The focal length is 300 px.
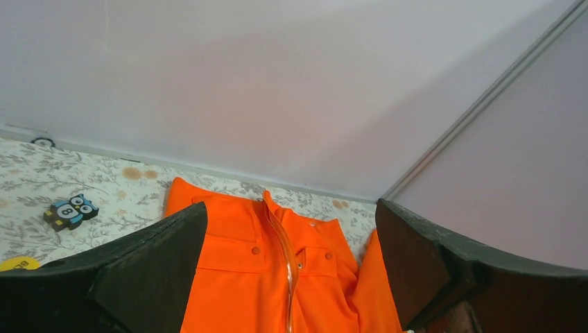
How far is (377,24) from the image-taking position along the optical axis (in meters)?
0.644

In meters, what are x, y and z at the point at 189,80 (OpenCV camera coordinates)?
(-0.222, -0.188, 0.624)

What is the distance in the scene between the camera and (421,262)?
9.5 cm

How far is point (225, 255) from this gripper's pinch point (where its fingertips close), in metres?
0.517

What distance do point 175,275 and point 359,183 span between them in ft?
3.213

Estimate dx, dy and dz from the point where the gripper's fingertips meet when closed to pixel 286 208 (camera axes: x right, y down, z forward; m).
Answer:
(-0.023, 0.083, 0.635)

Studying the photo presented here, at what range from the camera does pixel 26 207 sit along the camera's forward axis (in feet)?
1.642

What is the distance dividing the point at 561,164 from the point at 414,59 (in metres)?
0.449

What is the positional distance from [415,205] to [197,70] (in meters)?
0.845

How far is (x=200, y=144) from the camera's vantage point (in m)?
0.752

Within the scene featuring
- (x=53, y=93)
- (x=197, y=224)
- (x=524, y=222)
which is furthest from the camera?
(x=524, y=222)

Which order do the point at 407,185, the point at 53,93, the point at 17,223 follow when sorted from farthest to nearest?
the point at 407,185, the point at 53,93, the point at 17,223

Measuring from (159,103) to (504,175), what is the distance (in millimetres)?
920

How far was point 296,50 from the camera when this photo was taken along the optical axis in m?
0.638

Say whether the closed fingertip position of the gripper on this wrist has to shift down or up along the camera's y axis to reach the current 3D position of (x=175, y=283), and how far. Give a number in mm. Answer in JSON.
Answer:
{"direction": "down", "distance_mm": 24}

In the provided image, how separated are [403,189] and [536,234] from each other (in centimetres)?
42.0

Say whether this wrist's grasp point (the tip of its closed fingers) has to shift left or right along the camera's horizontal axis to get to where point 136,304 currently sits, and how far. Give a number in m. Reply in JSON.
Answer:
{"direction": "left", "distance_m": 0.043}

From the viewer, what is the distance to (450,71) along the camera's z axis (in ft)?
2.609

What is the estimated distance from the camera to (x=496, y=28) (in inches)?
28.86

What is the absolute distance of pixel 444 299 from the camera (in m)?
0.081

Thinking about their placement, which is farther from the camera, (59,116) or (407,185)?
(407,185)

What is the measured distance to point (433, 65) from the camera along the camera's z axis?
765mm

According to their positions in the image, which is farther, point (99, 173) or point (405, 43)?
point (405, 43)

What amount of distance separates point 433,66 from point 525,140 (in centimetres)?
33.4

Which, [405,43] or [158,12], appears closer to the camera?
[158,12]

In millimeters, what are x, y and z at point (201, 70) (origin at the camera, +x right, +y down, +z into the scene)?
(-195, -206, 616)

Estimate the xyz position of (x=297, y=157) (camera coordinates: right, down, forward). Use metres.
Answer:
(0.007, -0.037, 0.878)
